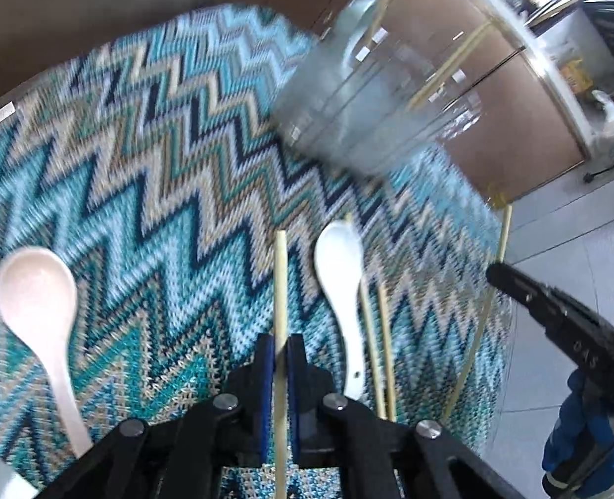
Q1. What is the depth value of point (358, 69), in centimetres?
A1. 18.7 centimetres

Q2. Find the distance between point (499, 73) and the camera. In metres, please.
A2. 0.727 metres

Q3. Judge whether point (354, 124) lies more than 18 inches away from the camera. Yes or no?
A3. no

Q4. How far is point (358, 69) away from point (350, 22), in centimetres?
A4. 3.7 centimetres

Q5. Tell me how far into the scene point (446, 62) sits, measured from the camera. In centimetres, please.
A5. 22.7 centimetres

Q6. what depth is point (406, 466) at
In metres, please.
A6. 0.063 metres

